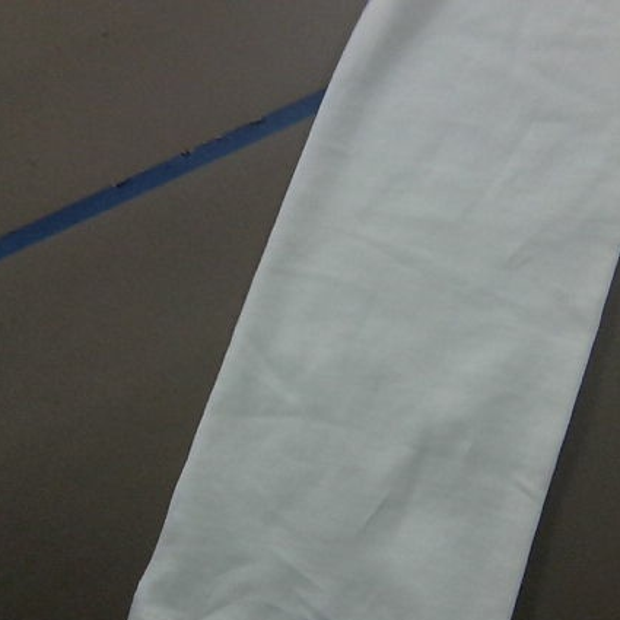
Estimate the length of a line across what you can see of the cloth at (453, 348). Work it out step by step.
Physical span ≈ 12.5 cm
Edges: (253, 285), (578, 387)
Span in the image = sqrt((578 - 253)^2 + (387 - 285)^2) = 341 px
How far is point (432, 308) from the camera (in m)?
0.250
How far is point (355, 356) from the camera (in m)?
0.246
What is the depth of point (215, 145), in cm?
28.4
